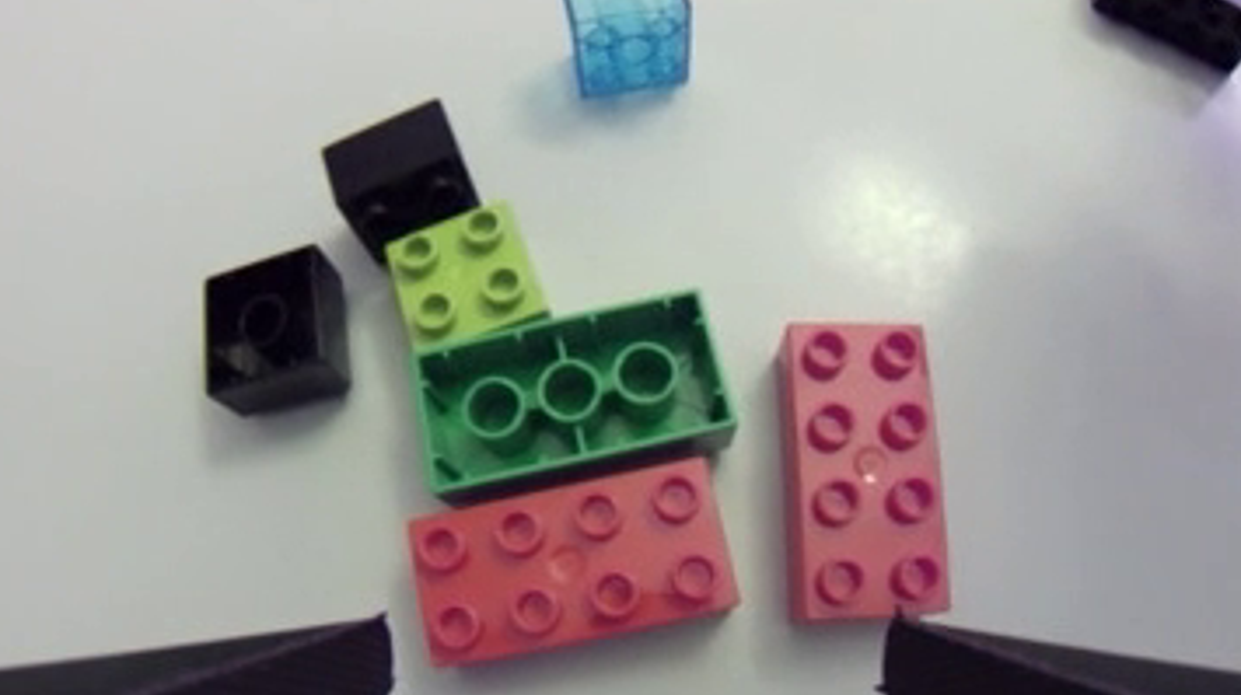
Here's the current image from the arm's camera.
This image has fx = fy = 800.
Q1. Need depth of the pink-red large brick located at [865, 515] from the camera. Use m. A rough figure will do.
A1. 0.15

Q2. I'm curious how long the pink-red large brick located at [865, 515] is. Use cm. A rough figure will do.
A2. 6

